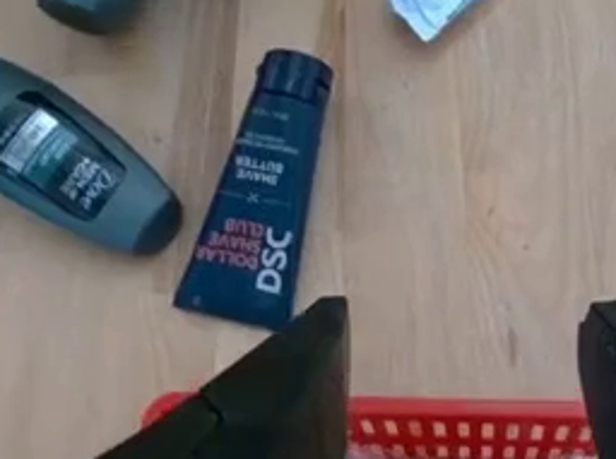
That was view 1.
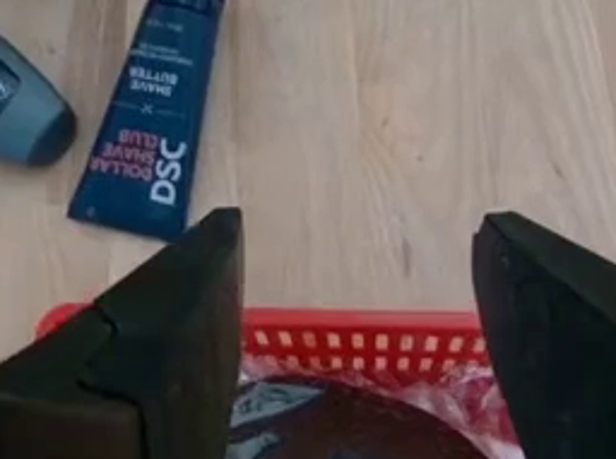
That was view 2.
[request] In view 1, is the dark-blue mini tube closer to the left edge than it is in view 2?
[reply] no
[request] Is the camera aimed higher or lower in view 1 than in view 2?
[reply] higher
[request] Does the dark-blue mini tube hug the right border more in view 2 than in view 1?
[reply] no
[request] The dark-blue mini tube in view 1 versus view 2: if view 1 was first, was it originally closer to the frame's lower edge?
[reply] yes
